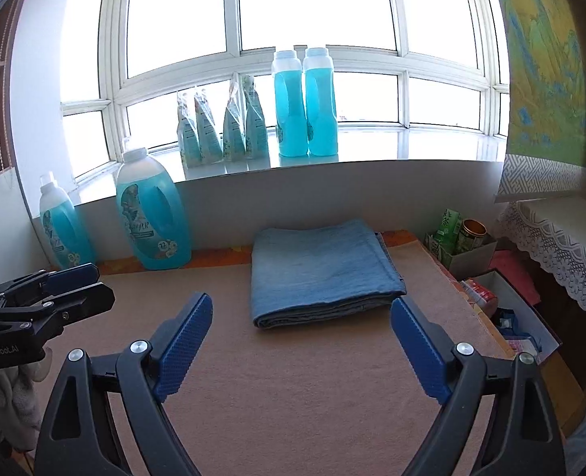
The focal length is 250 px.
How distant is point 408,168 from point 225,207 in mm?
440

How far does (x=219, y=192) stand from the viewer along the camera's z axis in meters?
0.531

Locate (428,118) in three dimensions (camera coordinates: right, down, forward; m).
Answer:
(0.819, -0.720, 1.218)

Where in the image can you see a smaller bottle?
(62, 228)

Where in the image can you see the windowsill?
[398,144]

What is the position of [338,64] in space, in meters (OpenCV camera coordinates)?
(0.226, -0.877, 1.021)

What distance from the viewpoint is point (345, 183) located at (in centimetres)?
54.4

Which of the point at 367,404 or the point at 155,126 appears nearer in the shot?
the point at 367,404

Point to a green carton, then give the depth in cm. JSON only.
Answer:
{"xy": [448, 224], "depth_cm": 53.8}

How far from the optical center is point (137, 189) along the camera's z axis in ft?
1.414

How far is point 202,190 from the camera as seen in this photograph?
525 millimetres

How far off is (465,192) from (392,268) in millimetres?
395

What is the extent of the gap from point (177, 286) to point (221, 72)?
3.293 ft

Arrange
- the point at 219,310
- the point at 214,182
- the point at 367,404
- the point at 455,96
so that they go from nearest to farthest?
the point at 367,404 < the point at 219,310 < the point at 214,182 < the point at 455,96

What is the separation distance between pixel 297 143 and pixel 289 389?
1.724 ft

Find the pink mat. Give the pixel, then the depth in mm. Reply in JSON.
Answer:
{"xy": [298, 377], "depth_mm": 293}

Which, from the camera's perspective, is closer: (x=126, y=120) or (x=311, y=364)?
(x=311, y=364)

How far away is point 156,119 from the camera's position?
1.056 m

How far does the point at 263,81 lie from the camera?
1.022 meters

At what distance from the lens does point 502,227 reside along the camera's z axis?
64.7cm

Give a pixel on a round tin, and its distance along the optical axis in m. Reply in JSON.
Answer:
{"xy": [473, 233], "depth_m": 0.493}

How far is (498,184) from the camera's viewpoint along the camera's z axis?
567mm
